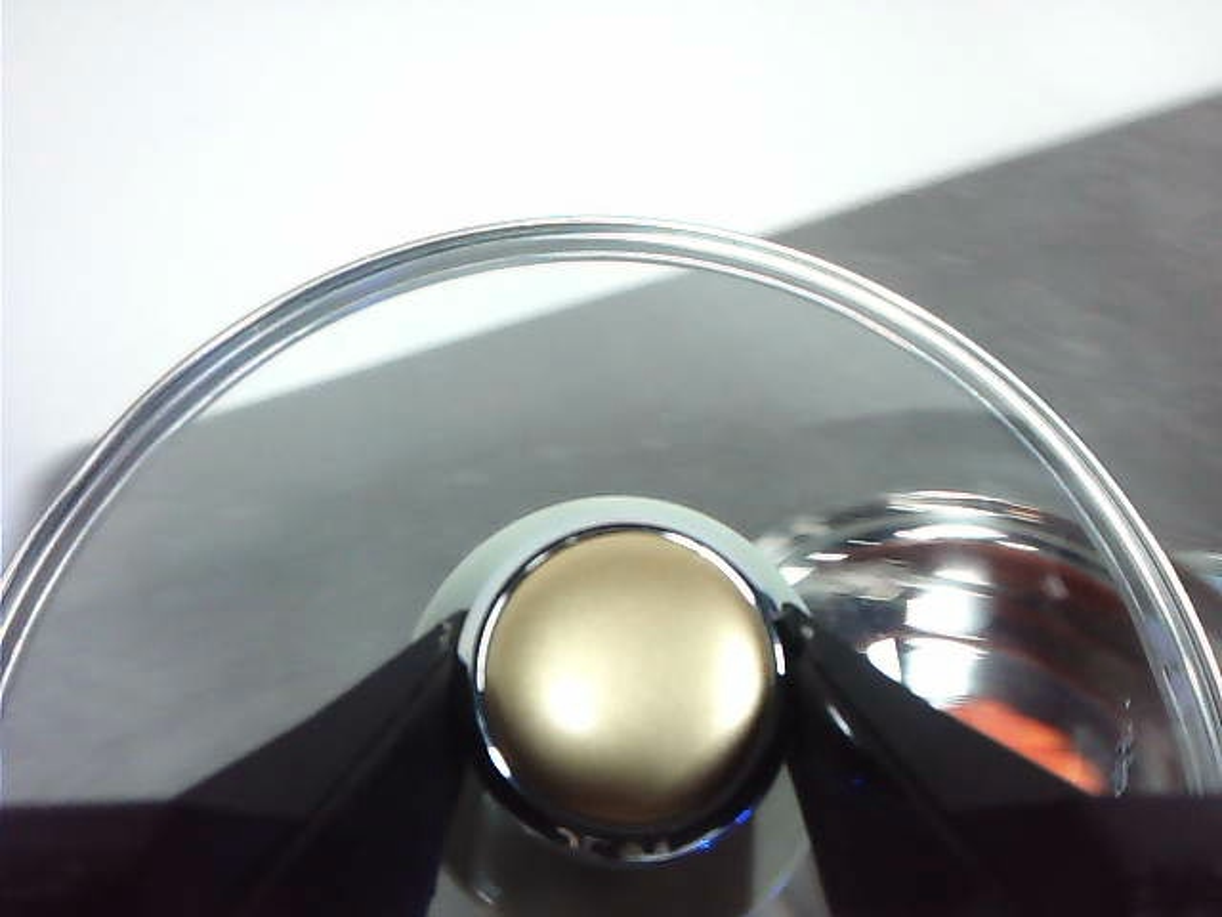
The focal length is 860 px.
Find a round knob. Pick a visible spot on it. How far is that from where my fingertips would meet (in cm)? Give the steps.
Where the fingertips would meet: pixel (624, 634), depth ≈ 13.3 cm
Round knob: pixel (631, 667), depth ≈ 10.3 cm
Ahead = object depth − fingertip depth = 10.3 − 13.3 = -3.0 cm
Right of the fingertips ≈ 0.1 cm
Down from the fingertips ≈ -0.2 cm
Total distance = √(ahead² + right² + down²) = √((-3.0)² + 0.1² + (-0.2)²) = 3.0 cm
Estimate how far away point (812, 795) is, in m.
0.11
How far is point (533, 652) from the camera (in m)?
0.10
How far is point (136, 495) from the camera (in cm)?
74.1
